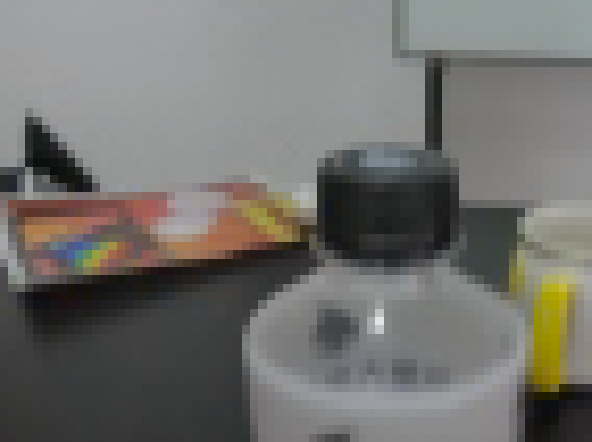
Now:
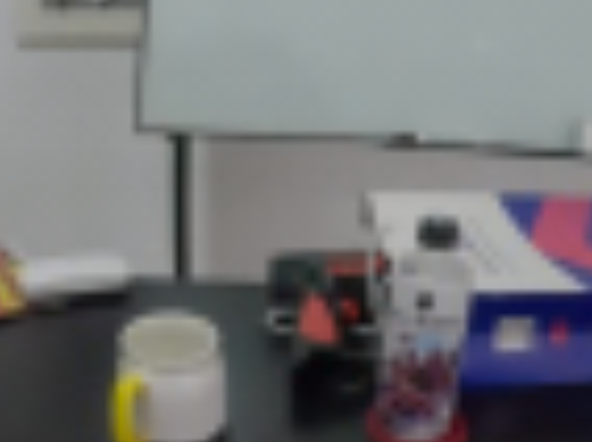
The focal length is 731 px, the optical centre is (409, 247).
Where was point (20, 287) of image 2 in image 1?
[293, 216]
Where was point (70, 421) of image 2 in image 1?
hidden
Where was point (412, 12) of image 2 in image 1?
out of view
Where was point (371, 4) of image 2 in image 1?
out of view
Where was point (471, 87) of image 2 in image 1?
out of view
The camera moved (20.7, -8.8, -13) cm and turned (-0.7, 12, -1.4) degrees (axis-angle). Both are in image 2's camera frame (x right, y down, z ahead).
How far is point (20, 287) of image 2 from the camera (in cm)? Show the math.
Same point in image 1: (293, 216)
Lens distortion: too large to triangulate
Depth by eye ≈ 74.0 cm
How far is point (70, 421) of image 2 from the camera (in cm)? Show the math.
Same point in image 1: hidden, so can't triangulate
Depth by eye ≈ 57.1 cm
